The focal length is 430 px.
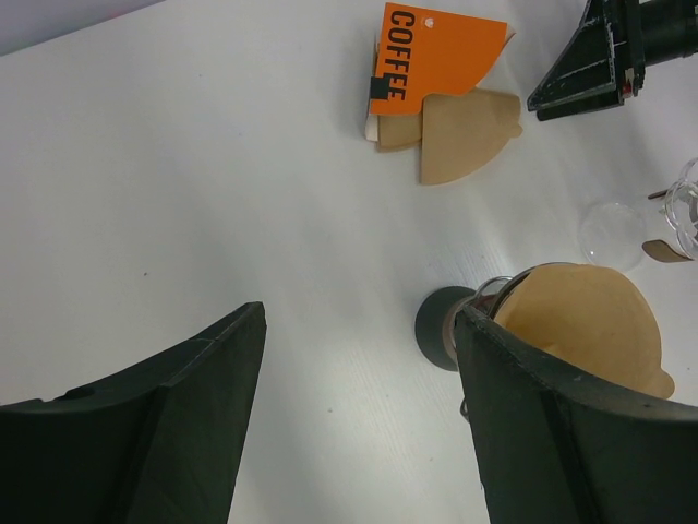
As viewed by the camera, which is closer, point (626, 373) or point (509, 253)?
point (626, 373)

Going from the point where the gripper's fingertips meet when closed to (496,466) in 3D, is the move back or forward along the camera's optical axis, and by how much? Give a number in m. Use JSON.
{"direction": "back", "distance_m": 0.046}

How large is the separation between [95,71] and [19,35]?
0.080m

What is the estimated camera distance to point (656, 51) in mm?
386

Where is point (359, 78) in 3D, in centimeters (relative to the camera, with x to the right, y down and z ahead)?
(0.5, -20.9, 48.1)

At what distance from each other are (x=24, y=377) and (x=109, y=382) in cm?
45.4

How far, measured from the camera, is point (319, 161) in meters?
0.469

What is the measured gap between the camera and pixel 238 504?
428 millimetres

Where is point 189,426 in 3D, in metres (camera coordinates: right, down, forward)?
(-0.034, 0.034, 0.087)

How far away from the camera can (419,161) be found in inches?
18.82

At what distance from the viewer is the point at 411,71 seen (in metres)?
0.425

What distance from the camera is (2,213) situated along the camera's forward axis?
0.437 metres

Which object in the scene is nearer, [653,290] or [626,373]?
[626,373]

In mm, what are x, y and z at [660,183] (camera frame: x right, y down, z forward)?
(362, -93, 499)

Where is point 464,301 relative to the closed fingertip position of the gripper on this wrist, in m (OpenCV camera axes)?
(0.110, 0.020, 0.283)

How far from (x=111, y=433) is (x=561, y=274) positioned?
0.244 meters

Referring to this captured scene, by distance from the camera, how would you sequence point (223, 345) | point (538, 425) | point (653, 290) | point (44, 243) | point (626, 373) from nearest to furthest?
point (538, 425)
point (223, 345)
point (626, 373)
point (44, 243)
point (653, 290)

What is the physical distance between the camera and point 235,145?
463 mm

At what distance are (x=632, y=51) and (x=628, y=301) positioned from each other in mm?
257

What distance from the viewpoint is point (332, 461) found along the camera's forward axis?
440 mm

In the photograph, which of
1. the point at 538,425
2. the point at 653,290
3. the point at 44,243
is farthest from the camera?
the point at 653,290

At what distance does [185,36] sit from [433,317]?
410 millimetres

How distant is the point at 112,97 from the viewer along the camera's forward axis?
17.96 inches

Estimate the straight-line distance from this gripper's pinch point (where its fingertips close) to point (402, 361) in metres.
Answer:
0.323

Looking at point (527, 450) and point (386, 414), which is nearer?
point (527, 450)

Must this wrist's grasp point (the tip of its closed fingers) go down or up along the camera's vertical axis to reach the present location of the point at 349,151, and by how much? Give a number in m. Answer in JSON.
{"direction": "up", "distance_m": 0.143}

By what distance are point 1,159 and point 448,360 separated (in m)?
0.513
